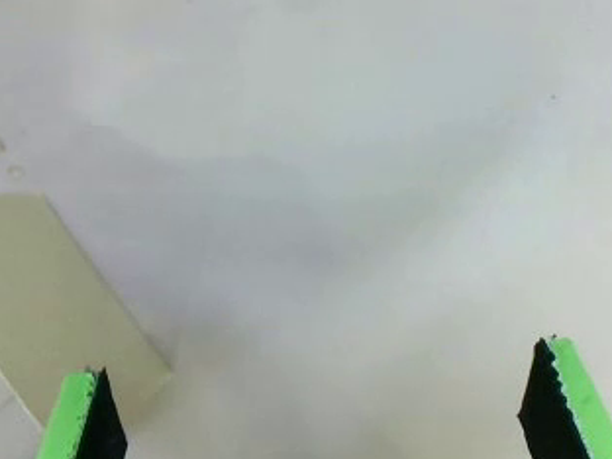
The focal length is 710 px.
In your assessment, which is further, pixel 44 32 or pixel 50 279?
pixel 44 32

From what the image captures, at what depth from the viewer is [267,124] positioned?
9.53 inches

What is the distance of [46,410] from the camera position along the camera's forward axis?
16.5 centimetres

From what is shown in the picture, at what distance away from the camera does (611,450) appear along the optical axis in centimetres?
10.0

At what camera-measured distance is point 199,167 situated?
24.5cm

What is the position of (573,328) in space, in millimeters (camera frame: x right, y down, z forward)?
(91, 34, 229)

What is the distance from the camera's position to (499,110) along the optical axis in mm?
233

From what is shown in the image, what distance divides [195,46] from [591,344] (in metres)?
0.17

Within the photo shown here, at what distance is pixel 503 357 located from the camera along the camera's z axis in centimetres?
23.2

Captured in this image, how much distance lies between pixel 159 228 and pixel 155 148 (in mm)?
28

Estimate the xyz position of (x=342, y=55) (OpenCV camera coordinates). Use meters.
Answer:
(0.013, -0.059, 0.239)

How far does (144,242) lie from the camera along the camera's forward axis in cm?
24.7

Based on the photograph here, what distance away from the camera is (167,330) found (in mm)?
245

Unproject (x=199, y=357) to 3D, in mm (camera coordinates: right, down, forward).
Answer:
(-37, 45, 244)

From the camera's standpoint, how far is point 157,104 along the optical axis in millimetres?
247

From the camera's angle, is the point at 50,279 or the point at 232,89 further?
the point at 232,89

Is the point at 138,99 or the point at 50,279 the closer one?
the point at 50,279

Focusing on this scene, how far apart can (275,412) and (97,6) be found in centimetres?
16.2

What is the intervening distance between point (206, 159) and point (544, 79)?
0.12 metres

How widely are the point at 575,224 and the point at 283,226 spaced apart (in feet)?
0.33

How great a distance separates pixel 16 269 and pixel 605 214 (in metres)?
0.19
